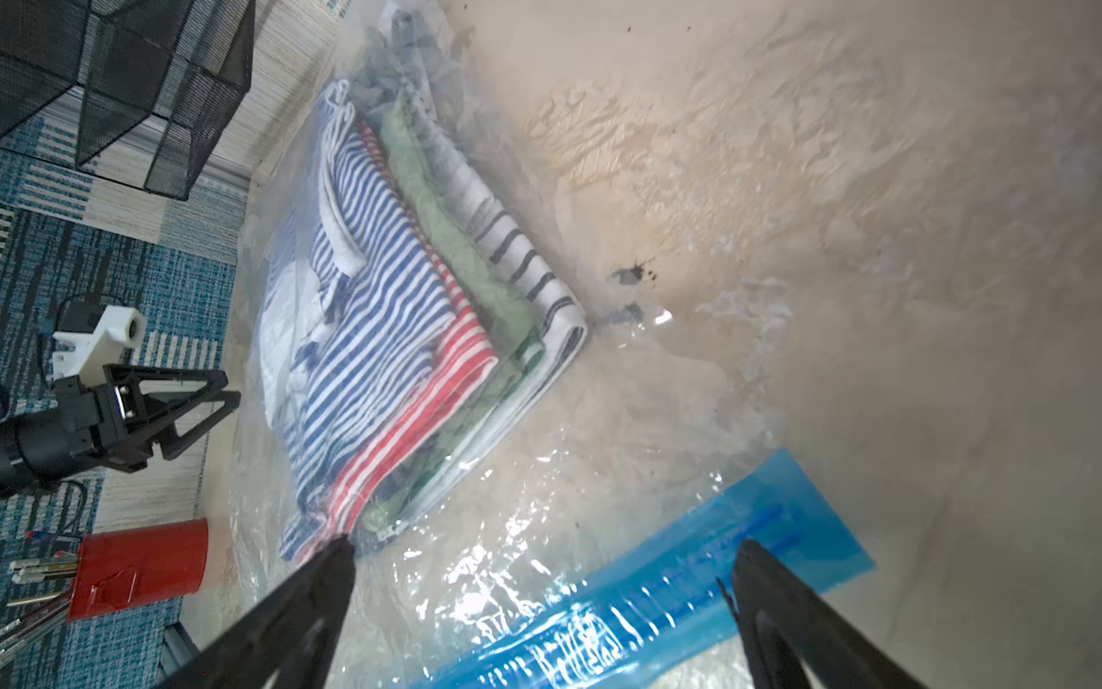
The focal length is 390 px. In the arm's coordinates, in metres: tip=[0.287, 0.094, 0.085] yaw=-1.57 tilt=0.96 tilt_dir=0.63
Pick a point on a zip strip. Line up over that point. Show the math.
Zip strip: pixel (668, 590)
Spot straight below the gripper: (660, 526)
Offset right in the image ≈ 0.005 m
Offset up in the image ≈ -0.017 m
Image right, in the arm's axes = (cos(yaw), sin(yaw)) = (cos(-1.57), sin(-1.57)) = (0.001, -1.000)
Image up, in the arm's axes = (-sin(yaw), cos(yaw)) = (1.000, 0.001)
Move = offset right × image right + offset up × image up = 0.005 × (0.001, -1.000) + (-0.017) × (1.000, 0.001) = (-0.017, -0.005) m
New position = tip + move = (0.287, 0.094) + (-0.017, -0.005) = (0.270, 0.089) m
Distance to move = √((-0.017)² + (-0.005)²) = 0.018 m
Lined up before the move (within 0.02 m)? 0.018 < 0.02, so yes
